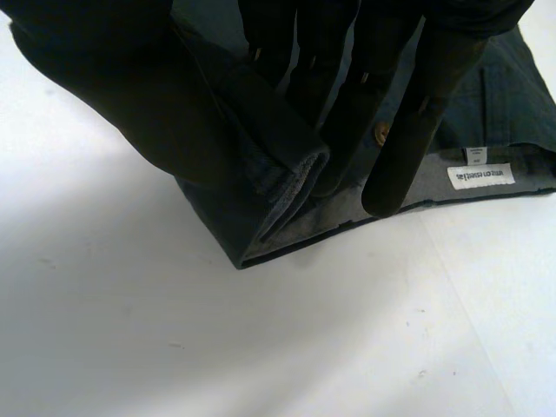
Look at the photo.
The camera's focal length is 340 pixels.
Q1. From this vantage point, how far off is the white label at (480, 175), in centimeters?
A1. I'd estimate 25.1 centimeters.

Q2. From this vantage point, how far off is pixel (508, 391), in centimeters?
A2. I'd estimate 21.5 centimeters.

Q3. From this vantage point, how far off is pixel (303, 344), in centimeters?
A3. I'd estimate 18.4 centimeters.

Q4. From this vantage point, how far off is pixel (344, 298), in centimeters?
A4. I'd estimate 19.6 centimeters.

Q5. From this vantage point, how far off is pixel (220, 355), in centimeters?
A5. I'd estimate 17.1 centimeters.

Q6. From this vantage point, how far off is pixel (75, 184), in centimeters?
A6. I'd estimate 17.1 centimeters.

